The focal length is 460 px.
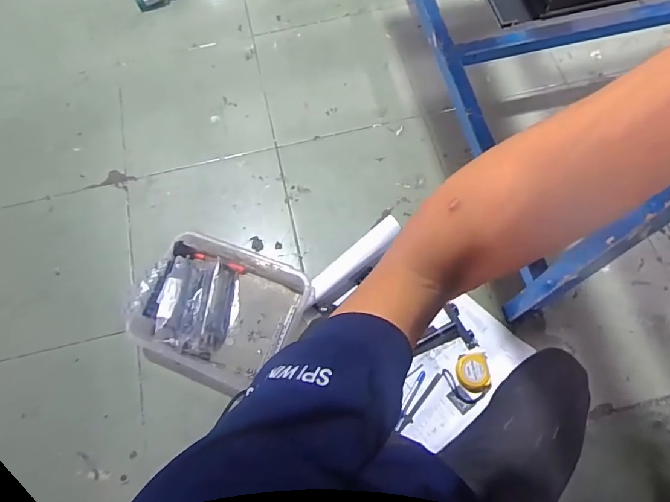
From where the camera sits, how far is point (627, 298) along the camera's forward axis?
0.98m

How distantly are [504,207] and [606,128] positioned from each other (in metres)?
0.06

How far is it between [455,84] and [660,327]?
2.191 feet

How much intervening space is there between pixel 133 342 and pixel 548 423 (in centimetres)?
74.3

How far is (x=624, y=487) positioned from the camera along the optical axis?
0.83 meters

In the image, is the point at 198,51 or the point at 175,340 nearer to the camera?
the point at 175,340

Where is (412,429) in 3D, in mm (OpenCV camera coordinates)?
(149, 344, 885)

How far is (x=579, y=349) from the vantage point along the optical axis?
3.107 ft

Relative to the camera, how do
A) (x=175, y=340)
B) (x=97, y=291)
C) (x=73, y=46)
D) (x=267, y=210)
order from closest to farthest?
(x=175, y=340)
(x=267, y=210)
(x=73, y=46)
(x=97, y=291)

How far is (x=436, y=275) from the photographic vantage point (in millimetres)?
289

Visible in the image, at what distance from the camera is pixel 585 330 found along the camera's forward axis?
3.148 ft

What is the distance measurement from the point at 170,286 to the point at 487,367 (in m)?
0.66

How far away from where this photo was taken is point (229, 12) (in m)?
1.33

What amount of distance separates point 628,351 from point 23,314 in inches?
55.91

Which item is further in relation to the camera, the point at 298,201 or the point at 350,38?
the point at 350,38

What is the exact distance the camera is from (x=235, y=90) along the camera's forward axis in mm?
1237

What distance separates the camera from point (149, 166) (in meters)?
1.12

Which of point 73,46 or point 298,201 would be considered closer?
point 298,201

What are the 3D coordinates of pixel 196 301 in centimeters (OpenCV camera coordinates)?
(-28.2, 10.4, 93.2)

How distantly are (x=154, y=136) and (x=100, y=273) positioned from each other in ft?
1.96

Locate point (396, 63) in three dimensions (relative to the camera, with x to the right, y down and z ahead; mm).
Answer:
(170, -522, 1278)

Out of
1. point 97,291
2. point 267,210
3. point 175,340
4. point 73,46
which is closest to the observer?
point 175,340

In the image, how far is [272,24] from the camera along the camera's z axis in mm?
1319
